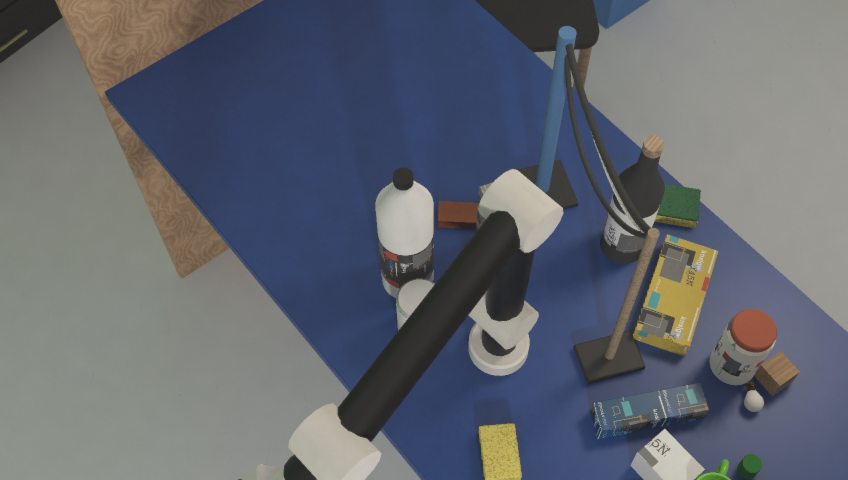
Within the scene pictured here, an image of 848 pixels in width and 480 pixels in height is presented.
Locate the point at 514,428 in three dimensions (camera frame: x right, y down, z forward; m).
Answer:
(0.140, 0.292, 1.604)

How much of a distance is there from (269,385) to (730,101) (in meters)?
1.483

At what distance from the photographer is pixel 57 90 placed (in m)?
2.925

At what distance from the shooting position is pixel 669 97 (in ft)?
9.498

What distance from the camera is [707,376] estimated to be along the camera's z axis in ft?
5.486

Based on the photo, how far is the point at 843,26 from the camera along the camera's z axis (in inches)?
118.92

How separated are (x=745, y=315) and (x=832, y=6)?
183.8 centimetres

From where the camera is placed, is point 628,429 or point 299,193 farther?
point 299,193

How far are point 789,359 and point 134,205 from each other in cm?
173.5

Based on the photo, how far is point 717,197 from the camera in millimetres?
2727

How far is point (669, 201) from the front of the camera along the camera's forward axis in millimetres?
1807

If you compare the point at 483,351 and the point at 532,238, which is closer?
the point at 532,238

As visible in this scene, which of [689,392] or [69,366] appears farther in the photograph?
[69,366]

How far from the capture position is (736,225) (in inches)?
105.66

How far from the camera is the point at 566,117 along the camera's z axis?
1.936 meters

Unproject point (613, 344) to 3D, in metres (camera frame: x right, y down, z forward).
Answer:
(0.297, 0.164, 1.623)

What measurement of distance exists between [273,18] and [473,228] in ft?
2.047
